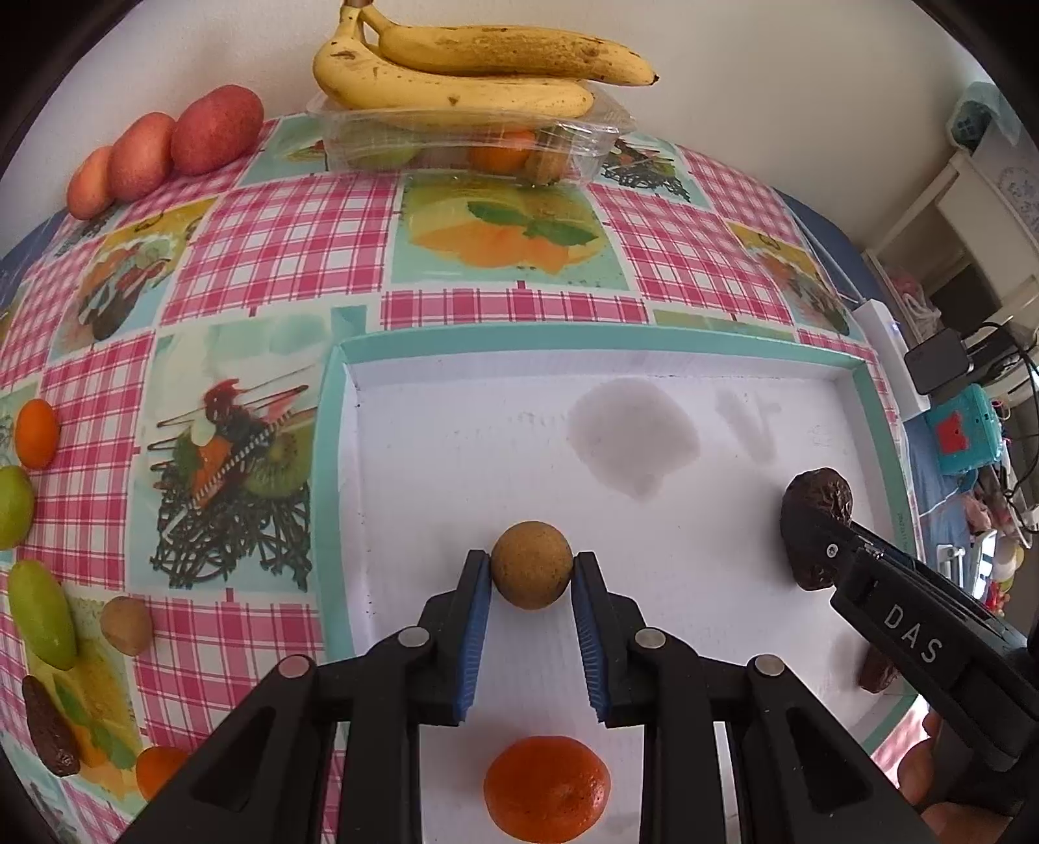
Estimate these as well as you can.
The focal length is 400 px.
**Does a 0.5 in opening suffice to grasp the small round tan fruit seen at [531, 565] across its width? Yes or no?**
no

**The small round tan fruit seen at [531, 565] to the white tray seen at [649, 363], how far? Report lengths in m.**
Close to 0.101 m.

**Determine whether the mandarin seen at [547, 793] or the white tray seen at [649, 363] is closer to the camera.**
The mandarin sits closer.

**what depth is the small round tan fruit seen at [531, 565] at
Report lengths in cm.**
About 10.6 cm.

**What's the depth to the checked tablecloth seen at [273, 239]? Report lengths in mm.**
151 mm or so.

